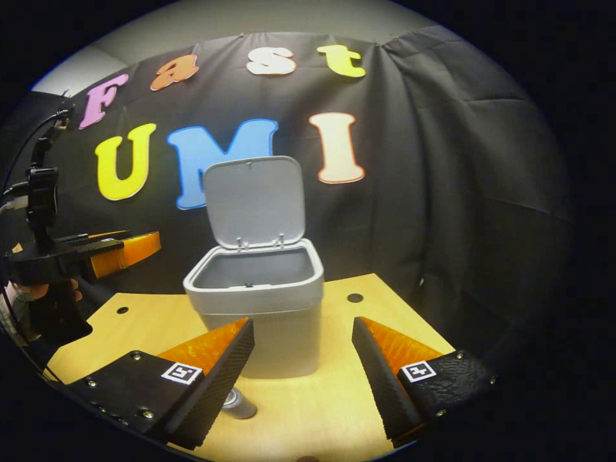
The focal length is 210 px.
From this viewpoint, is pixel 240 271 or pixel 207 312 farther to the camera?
pixel 240 271

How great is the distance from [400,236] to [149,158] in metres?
1.031

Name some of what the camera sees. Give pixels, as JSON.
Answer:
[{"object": "table", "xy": [310, 410]}]

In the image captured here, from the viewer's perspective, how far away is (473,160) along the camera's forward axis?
527mm

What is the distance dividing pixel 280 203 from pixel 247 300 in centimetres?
23.5

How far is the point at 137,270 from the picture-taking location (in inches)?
21.93

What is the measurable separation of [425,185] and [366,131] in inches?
14.19

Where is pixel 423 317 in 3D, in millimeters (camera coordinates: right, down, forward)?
(581, 489, 835)

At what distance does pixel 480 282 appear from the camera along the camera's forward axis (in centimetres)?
56.7

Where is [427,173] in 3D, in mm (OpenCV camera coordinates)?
(508, -281, 740)

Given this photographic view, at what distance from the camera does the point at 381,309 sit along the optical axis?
0.598 m

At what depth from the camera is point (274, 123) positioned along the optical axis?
604 millimetres

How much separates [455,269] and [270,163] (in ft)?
2.678

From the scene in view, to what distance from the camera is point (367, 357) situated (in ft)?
0.329

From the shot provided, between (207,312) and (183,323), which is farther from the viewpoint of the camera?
(183,323)

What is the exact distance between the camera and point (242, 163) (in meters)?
0.356

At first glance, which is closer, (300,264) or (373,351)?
(373,351)

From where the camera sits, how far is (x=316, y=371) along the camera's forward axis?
1.158 ft
